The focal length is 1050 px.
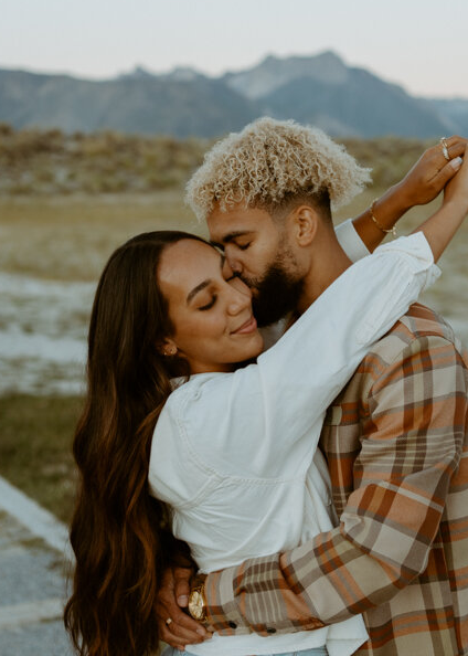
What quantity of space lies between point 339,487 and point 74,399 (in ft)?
26.9

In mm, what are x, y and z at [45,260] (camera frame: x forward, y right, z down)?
(19764, -3528, -1271)

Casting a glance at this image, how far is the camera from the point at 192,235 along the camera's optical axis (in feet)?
6.45

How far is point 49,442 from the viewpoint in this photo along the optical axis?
8.18 meters

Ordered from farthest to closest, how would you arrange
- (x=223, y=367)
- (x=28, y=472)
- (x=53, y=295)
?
1. (x=53, y=295)
2. (x=28, y=472)
3. (x=223, y=367)

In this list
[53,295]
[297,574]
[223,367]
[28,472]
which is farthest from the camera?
[53,295]

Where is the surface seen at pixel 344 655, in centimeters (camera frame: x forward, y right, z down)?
(173, 19, 55)

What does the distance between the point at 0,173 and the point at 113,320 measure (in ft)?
98.6

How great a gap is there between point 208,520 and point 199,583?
147mm

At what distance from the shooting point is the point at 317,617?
1659mm

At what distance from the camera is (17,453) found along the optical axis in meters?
7.89

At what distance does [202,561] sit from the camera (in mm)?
1891

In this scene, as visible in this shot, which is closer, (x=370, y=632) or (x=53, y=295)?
(x=370, y=632)

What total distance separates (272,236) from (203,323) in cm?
35

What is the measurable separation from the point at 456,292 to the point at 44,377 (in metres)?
7.82

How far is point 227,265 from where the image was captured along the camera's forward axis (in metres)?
2.11

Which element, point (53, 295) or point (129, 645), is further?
point (53, 295)

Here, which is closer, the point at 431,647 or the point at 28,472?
the point at 431,647

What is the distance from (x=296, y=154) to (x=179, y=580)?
90cm

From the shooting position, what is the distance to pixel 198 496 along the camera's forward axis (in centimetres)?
176

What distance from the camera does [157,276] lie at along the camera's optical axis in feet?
6.26

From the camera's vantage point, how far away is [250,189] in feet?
7.11

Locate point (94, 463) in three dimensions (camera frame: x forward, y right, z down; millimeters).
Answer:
(1911, -255, 247)
